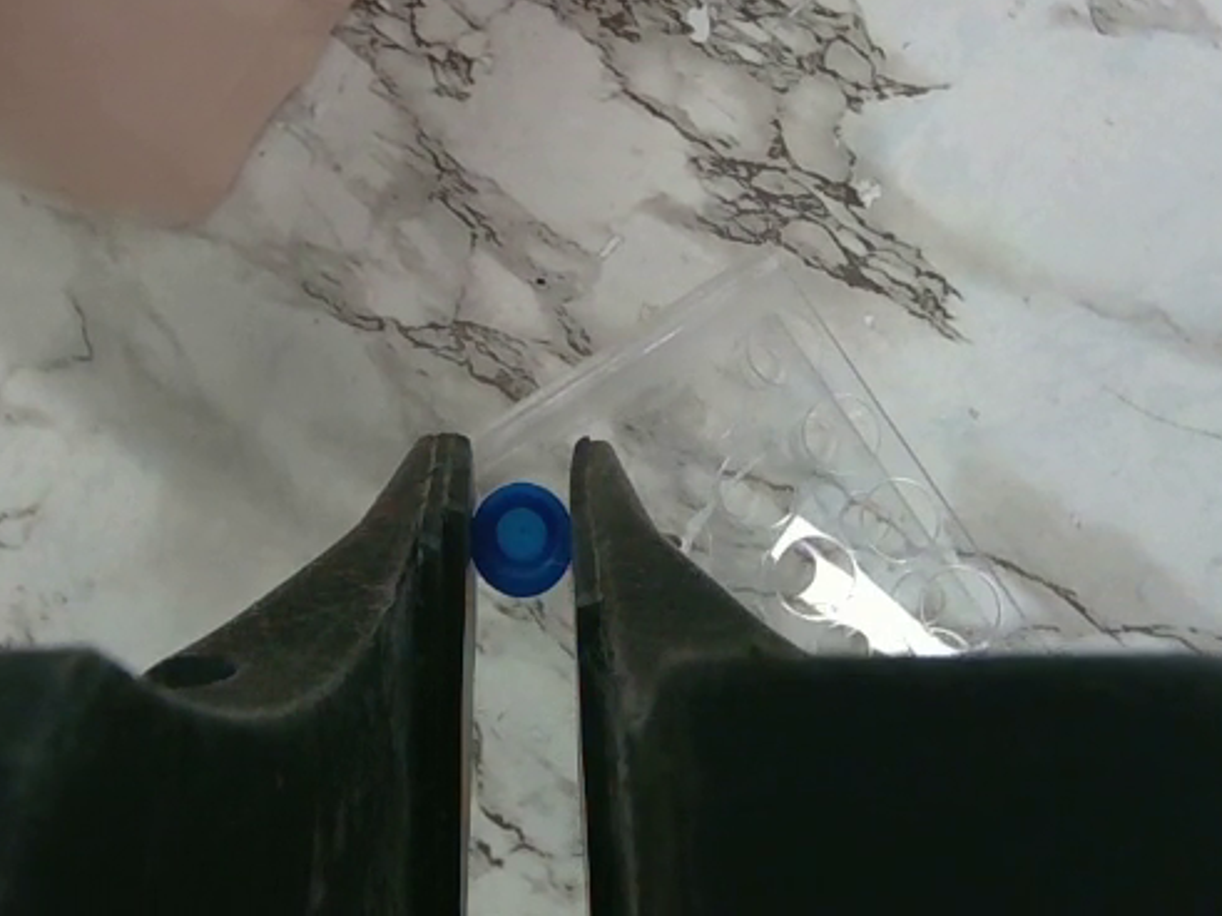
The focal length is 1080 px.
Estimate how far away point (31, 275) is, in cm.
24.6
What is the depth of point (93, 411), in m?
0.240
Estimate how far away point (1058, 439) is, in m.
0.232
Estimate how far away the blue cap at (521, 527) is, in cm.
12.5
